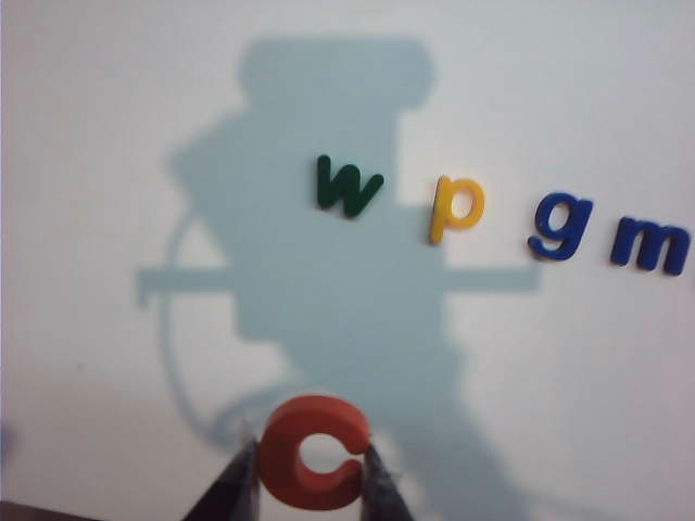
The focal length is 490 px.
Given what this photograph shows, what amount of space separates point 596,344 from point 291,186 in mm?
169

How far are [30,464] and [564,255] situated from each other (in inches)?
11.33

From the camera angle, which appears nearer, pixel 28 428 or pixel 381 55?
pixel 381 55

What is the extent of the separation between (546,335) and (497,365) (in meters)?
0.028

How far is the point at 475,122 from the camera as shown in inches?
9.10

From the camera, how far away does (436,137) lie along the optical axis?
0.232 metres

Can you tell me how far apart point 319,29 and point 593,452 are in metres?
0.247

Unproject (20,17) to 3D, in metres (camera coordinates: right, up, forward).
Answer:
(-0.153, 0.111, 0.226)

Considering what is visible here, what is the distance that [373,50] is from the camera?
0.227 metres

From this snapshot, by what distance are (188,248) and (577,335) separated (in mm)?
195

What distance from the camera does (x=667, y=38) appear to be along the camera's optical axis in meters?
0.226

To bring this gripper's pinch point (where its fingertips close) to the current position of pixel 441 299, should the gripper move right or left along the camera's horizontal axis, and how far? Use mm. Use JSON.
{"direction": "right", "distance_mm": 52}

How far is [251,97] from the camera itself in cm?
23.0

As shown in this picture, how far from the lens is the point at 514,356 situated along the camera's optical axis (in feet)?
0.808

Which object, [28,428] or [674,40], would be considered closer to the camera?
[674,40]

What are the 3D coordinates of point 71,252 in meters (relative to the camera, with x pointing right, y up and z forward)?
(-0.136, 0.003, 0.239)

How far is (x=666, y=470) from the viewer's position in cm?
25.4

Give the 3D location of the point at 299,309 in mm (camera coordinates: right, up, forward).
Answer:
(-27, -25, 243)

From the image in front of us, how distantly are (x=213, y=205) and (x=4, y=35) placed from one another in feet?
0.402

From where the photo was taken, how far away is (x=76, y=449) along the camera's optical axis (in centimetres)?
25.3

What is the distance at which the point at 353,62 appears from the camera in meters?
0.228

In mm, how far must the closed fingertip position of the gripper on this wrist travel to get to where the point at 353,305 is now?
148

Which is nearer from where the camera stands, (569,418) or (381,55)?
(381,55)

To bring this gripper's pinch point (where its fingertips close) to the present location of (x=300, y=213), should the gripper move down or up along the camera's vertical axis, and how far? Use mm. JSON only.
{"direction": "up", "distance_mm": 59}

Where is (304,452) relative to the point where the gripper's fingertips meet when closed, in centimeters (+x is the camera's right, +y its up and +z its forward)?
(-1.6, -6.1, 15.7)
